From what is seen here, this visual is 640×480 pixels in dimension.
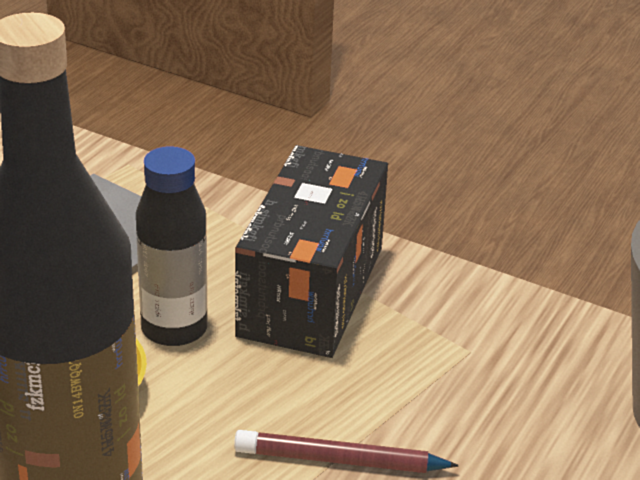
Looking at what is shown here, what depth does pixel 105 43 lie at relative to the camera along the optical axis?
8.098 feet

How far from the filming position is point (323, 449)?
82.1cm

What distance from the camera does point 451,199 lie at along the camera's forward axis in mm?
2158

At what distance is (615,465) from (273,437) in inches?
7.79

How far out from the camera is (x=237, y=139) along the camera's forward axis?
89.46 inches

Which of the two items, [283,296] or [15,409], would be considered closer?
[15,409]

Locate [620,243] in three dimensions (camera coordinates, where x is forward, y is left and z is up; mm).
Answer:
(2082, -431, -5)

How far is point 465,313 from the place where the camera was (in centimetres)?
94.5

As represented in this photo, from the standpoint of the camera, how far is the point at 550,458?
83.9 cm

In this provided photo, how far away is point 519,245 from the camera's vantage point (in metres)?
2.07

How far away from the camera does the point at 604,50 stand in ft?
8.38

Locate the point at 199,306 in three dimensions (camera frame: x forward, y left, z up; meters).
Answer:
(0.899, 0.075, -0.041)

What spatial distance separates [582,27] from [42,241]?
2110 millimetres

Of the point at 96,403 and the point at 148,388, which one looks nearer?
the point at 96,403

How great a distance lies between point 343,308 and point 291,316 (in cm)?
3.5

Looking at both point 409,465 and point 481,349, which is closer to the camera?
point 409,465

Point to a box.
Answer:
(310,251)

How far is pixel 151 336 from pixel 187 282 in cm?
5.0
